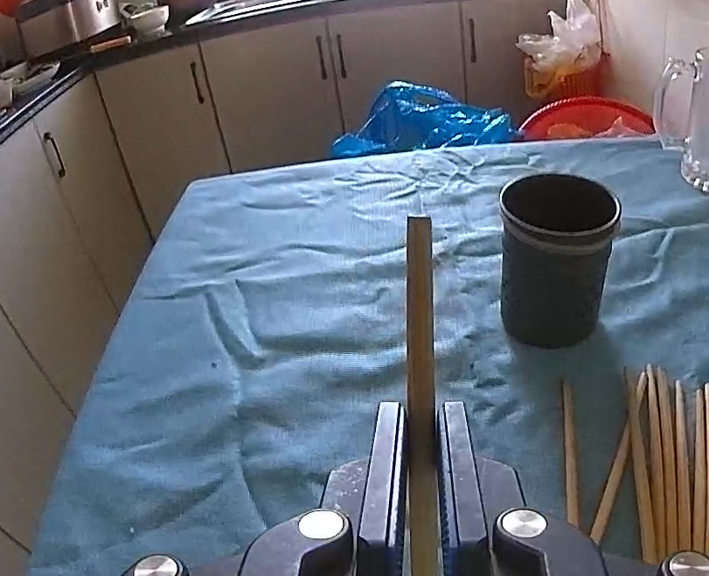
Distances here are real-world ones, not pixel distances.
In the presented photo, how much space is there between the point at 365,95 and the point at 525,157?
972 mm

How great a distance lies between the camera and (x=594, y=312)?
354 mm

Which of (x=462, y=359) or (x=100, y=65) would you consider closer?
(x=462, y=359)

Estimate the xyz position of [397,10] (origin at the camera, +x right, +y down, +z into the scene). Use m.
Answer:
(0.098, -0.745, 1.309)

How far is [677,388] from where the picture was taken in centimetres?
31.2

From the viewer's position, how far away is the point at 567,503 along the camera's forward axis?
0.268m

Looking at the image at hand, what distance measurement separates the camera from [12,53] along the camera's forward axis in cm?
144.8

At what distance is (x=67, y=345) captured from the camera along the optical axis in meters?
1.224

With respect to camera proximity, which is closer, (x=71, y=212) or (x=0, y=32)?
(x=71, y=212)

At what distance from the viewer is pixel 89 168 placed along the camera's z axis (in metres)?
1.394

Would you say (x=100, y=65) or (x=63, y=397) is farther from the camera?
(x=100, y=65)

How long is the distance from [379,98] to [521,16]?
62.5 centimetres

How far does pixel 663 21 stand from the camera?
2.759ft

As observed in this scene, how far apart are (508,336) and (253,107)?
1305mm

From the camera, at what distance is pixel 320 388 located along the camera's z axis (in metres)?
0.371

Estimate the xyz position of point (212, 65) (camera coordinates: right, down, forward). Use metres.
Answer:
(-0.417, -0.624, 1.405)

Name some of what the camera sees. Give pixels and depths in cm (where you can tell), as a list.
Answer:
- bamboo chopstick (419, 327)
- cloth-covered table (251, 308): 45.0 cm
- dark empty cup (559, 260): 31.7 cm

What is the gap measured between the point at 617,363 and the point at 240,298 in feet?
1.017
